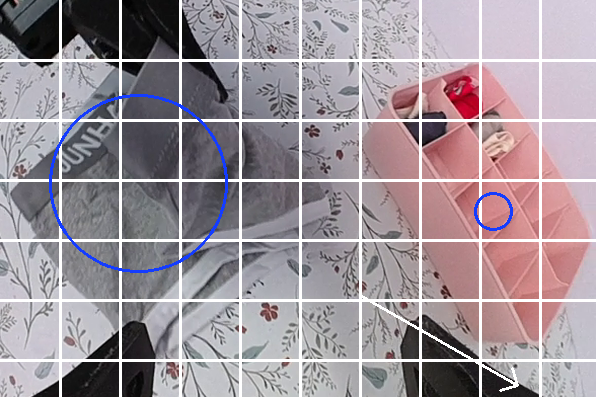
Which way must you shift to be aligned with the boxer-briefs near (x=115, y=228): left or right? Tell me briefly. Left, as far as I can tell.
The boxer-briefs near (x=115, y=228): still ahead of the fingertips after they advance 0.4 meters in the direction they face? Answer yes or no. no
